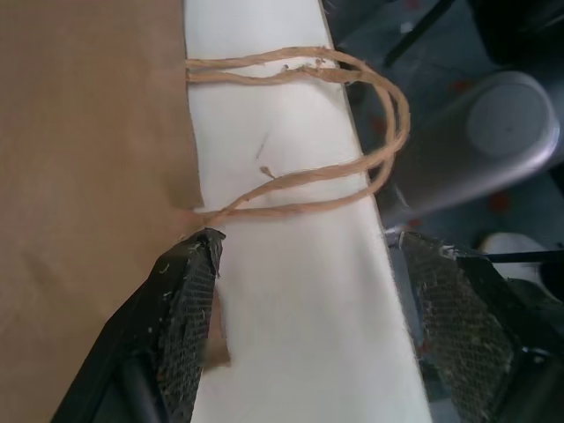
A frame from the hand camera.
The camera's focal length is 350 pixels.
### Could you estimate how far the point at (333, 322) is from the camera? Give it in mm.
Maybe 149 millimetres.

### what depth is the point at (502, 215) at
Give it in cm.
Estimated at 95.2 centimetres.

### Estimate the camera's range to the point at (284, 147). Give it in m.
It's about 0.161 metres away.

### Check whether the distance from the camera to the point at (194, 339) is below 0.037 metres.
no

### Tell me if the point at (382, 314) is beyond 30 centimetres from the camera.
no

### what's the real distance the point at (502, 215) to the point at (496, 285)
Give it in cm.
I'd say 105.0 centimetres.

